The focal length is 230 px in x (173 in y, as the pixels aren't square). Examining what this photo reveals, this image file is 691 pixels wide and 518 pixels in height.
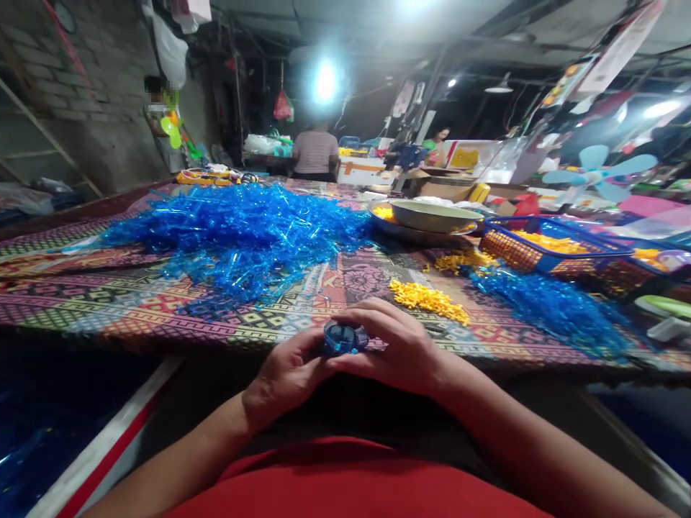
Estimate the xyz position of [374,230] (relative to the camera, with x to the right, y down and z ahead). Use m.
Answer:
(0.093, -0.130, 0.793)

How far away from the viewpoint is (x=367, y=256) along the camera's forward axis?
0.652m

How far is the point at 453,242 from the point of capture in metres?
0.867

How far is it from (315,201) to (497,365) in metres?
0.686

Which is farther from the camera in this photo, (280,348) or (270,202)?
(270,202)

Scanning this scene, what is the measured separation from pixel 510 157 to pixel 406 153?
0.679 metres

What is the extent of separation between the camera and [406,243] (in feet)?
2.523

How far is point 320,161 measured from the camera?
2.193 m

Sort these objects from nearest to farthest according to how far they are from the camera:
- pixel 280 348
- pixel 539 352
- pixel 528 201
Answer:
pixel 280 348
pixel 539 352
pixel 528 201

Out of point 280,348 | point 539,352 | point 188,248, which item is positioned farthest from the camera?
point 188,248

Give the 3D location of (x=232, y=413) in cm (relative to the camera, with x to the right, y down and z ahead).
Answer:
(-10.9, 19.8, 20.6)

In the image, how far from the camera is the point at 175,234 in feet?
1.664

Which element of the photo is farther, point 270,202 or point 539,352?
point 270,202

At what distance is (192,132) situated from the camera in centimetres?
367.3

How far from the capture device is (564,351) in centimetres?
46.1

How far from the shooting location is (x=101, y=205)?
672 millimetres

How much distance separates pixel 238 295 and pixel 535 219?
0.910m

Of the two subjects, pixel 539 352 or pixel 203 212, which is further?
pixel 203 212

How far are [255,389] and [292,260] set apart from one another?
0.336 m

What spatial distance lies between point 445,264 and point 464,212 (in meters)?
0.196

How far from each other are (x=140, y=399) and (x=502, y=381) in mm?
592

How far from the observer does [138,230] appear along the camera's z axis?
483 mm

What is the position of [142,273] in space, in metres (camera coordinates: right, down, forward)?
(-0.429, 0.041, 0.422)
